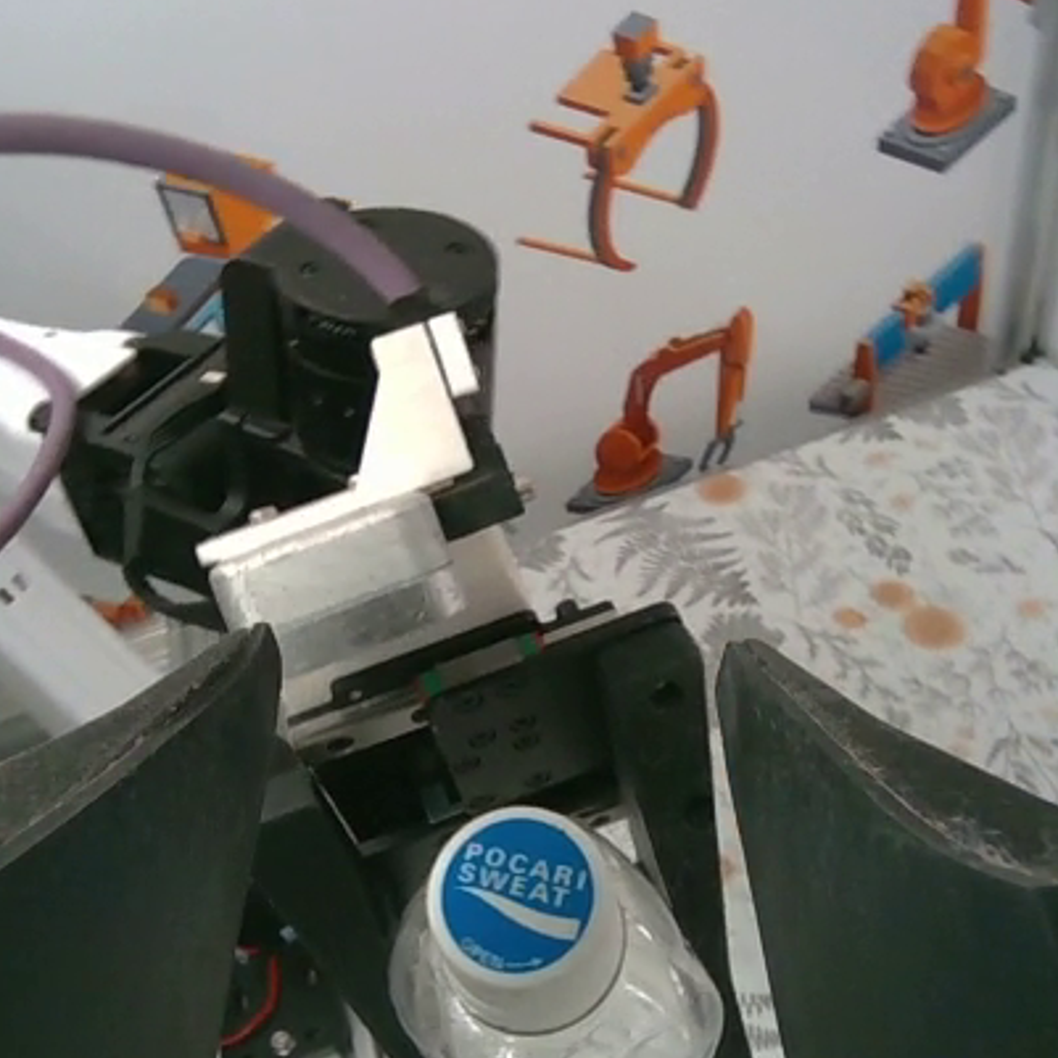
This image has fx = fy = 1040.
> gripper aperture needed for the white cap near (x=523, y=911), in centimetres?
2.7
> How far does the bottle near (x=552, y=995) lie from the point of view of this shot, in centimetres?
15.2
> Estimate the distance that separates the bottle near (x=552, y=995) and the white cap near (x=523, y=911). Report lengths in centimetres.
1.2
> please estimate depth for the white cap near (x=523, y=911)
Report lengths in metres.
0.156
